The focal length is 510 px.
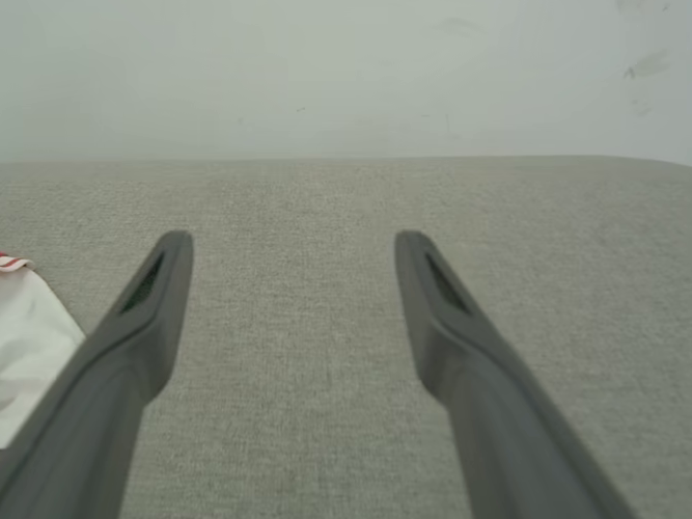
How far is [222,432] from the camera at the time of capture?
0.194 meters

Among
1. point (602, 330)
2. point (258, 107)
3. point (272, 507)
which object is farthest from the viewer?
point (258, 107)

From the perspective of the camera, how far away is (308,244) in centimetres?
29.3

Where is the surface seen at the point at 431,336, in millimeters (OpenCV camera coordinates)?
(14, 13, 87)

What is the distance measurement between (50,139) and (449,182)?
1.550ft

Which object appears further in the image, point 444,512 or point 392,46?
point 392,46

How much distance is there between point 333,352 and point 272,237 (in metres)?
0.096

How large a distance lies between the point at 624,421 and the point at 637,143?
49.7cm

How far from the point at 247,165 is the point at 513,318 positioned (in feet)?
0.762

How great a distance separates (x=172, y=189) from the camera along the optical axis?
348 millimetres

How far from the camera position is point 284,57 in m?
0.523

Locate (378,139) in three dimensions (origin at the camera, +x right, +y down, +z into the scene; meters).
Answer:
(0.037, -0.140, 0.586)

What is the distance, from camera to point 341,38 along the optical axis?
1.694 ft

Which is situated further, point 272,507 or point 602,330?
point 602,330

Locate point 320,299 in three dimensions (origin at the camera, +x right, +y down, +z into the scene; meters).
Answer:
(-0.013, 0.019, 0.255)

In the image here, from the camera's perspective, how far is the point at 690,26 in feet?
1.759

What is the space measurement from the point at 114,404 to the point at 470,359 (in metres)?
0.053

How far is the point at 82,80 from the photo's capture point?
0.519 metres

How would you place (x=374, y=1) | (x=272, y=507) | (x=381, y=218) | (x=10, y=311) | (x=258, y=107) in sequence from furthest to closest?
(x=258, y=107), (x=374, y=1), (x=381, y=218), (x=10, y=311), (x=272, y=507)

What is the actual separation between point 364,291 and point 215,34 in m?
0.379

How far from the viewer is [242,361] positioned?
221 mm

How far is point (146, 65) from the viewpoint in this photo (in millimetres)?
515

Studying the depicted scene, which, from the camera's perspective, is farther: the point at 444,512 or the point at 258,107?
the point at 258,107
